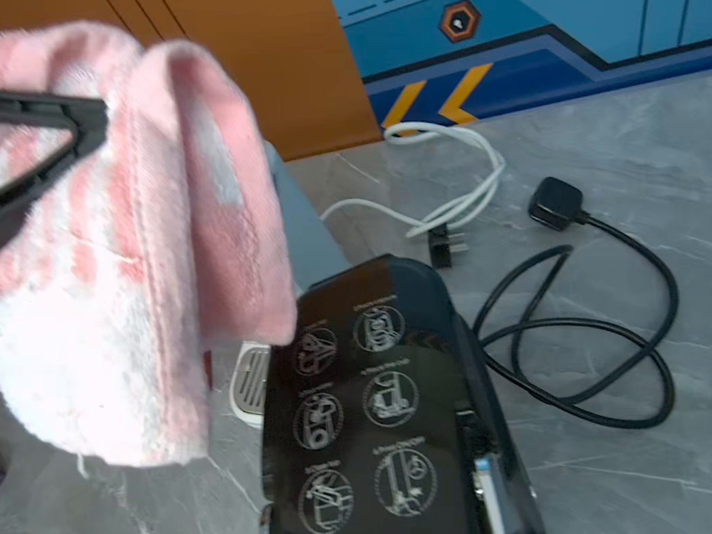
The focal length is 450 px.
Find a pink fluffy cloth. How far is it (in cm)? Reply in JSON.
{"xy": [145, 265], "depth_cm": 13.8}
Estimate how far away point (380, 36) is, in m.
0.557
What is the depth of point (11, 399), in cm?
16.2
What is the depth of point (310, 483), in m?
0.182
